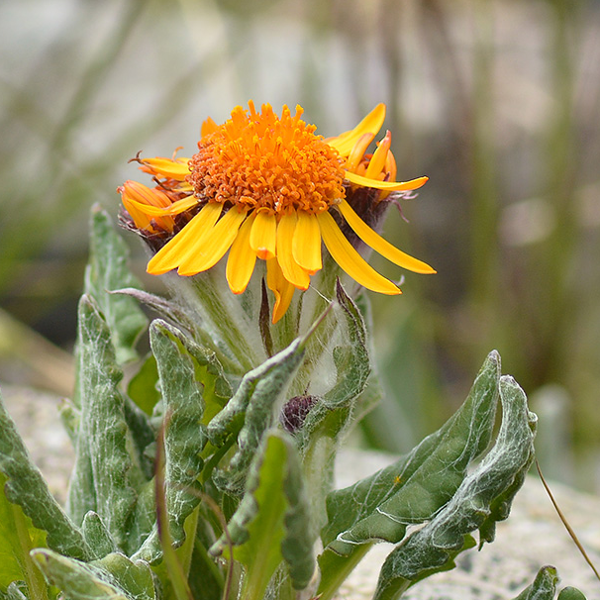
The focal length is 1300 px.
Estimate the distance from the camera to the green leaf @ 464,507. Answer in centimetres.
12.5 centimetres

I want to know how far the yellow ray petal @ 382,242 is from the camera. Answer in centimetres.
13.0 centimetres

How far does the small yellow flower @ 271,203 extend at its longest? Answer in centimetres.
2.9 centimetres

